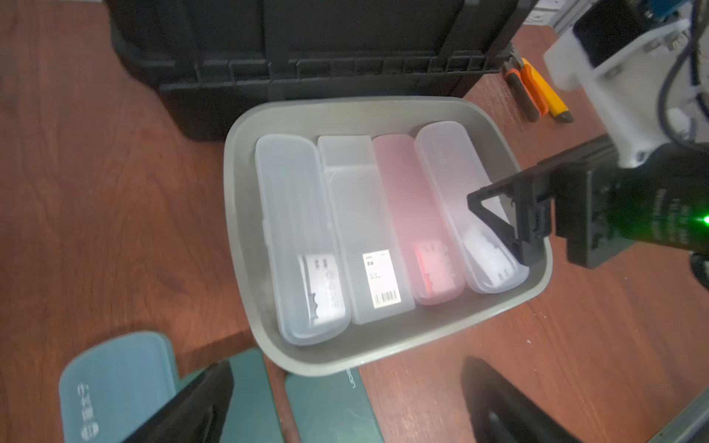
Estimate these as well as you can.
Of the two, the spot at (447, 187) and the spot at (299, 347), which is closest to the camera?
the spot at (299, 347)
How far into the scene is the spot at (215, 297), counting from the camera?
about 25.4 cm
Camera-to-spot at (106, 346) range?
about 20.9 cm
